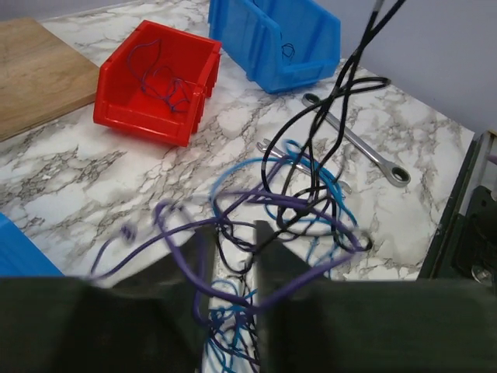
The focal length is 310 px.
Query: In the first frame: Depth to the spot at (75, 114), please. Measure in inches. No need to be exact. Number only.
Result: 16
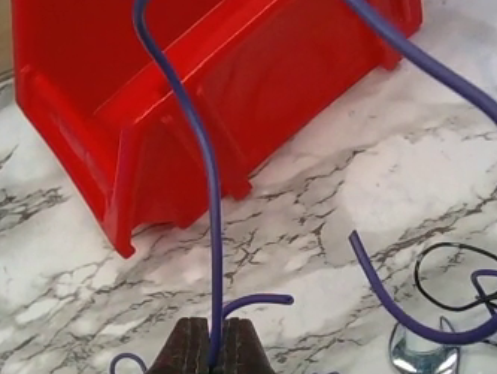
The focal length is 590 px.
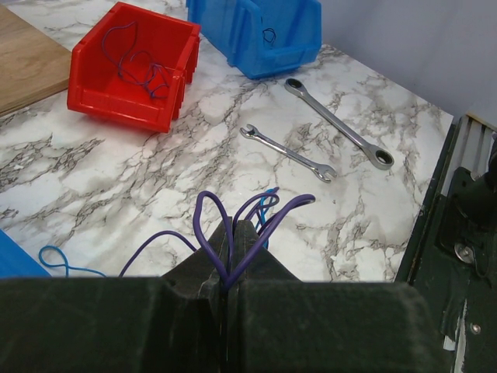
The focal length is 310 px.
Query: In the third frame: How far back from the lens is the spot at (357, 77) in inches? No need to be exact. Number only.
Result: 25
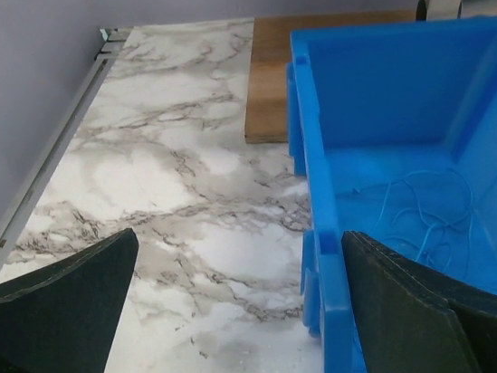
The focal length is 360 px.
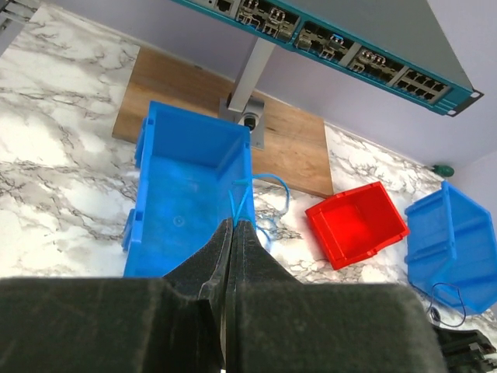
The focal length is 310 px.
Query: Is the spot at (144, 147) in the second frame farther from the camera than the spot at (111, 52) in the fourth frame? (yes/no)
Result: no
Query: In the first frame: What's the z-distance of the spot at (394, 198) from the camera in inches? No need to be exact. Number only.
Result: 18
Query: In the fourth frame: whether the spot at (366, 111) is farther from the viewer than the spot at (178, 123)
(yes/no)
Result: no
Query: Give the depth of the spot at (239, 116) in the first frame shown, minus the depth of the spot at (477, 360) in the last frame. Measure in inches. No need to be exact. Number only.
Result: 5
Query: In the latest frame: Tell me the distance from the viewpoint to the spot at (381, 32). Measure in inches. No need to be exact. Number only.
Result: 13
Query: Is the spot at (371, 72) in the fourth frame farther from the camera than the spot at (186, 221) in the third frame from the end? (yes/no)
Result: no
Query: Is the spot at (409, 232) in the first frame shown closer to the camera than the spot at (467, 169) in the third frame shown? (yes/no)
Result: yes
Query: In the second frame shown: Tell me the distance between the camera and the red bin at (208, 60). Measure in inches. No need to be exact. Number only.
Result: 8
